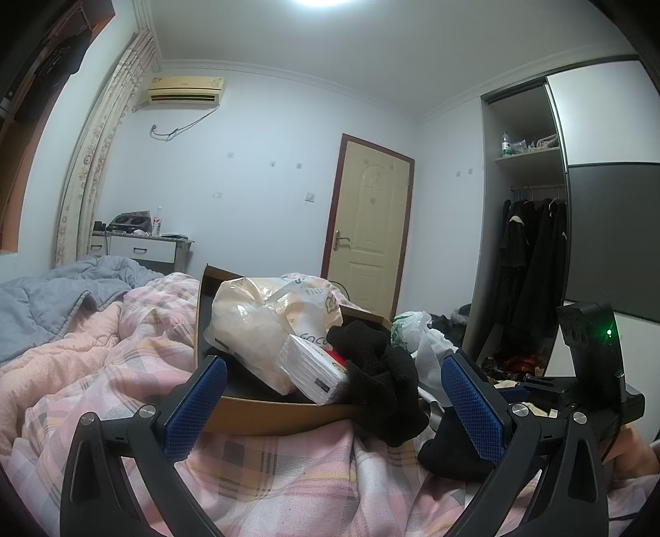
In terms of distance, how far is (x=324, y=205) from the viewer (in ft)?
7.61

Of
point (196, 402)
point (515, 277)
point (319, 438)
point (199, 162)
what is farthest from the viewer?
point (199, 162)

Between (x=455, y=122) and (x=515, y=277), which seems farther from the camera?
(x=455, y=122)

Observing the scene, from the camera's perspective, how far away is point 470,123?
1796mm

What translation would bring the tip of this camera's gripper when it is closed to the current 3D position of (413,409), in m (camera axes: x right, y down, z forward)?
(0.047, 0.039, -0.005)

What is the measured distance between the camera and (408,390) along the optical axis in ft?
0.42

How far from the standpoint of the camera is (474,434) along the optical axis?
0.223 ft

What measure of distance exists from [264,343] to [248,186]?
2176 millimetres

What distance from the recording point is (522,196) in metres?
1.19

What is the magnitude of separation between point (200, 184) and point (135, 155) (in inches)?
30.57

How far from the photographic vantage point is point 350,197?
2.39 m

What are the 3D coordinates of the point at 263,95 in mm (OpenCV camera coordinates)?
(-667, -1794, 1941)

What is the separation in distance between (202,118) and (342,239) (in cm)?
181.9

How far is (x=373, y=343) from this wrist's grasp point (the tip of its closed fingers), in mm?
62

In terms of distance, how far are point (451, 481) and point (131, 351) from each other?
0.26 metres

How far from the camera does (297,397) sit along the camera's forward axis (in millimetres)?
168

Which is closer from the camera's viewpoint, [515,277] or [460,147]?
[515,277]

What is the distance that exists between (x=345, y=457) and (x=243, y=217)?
2196mm

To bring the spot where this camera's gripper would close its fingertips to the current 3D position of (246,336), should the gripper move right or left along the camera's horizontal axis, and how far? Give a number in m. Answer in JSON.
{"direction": "left", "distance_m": 0.060}

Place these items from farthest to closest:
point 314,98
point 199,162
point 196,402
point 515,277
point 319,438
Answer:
point 314,98 > point 199,162 > point 515,277 > point 319,438 > point 196,402

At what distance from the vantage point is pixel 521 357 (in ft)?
3.74

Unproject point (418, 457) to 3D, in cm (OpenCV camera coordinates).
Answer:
(6.0, 12.3, 13.5)

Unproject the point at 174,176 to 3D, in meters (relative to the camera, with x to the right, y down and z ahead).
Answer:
(-1.372, -0.898, 1.779)

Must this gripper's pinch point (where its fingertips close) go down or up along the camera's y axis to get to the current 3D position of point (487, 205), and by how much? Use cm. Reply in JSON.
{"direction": "up", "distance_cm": 43.6}

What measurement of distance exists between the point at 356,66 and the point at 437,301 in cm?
239.2

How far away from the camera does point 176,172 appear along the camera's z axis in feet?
5.85
